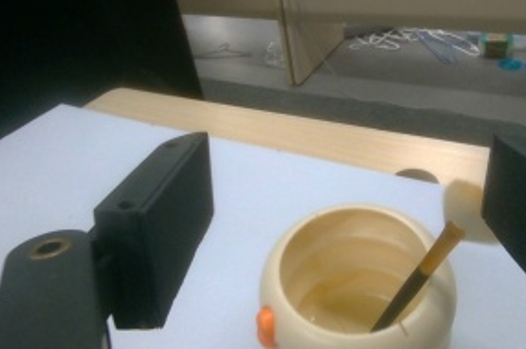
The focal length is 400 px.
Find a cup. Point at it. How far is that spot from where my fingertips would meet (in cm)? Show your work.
Where the fingertips would meet: pixel (342, 151), depth ~ 11.2 cm
Cup: pixel (344, 258), depth ~ 26.1 cm
Forward = object depth - fingertip depth = 26.1 - 11.2 = 14.9 cm
Right of the fingertips ~ 1.4 cm
Down from the fingertips ~ 7.9 cm
Straight-line distance = sqrt(forward**2 + right**2 + down**2) = sqrt(14.9**2 + 1.4**2 + 7.9**2) = 16.9 cm
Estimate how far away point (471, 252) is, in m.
0.324
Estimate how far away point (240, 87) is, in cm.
200.1
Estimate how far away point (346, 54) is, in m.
2.167
